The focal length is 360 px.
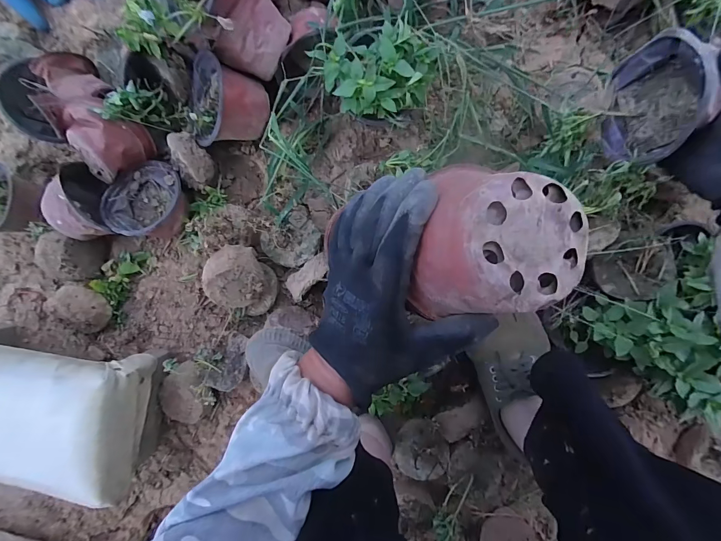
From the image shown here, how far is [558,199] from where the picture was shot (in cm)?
18.7

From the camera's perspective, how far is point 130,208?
504 millimetres

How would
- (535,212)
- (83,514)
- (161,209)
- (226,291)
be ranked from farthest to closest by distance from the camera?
(83,514) → (161,209) → (226,291) → (535,212)

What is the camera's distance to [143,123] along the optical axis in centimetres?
46.3

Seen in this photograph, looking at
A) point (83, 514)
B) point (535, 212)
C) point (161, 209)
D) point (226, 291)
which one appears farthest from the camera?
point (83, 514)

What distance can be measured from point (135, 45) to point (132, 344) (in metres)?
0.402

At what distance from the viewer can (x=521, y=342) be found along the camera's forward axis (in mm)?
417

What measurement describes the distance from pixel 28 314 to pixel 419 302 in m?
0.667

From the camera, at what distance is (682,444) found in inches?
18.75

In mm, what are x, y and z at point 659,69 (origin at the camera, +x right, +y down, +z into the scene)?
(262, -176, 312)

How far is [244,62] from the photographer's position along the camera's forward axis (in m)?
0.433

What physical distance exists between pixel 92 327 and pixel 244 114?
37.2 cm

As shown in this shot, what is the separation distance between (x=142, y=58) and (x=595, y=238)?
1.828ft

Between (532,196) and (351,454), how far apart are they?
21.2 cm

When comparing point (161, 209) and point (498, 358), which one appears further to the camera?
point (161, 209)

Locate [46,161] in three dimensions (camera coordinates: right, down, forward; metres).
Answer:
(-0.480, -0.167, 0.544)

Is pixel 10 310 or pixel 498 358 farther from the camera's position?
pixel 10 310

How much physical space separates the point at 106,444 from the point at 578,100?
0.686m

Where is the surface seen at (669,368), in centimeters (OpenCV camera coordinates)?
(31.1, 9.8, 35.8)

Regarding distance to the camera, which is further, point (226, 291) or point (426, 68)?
point (226, 291)

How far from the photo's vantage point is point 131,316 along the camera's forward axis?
21.39 inches

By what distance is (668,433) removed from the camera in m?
0.483

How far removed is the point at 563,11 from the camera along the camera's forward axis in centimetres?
47.3
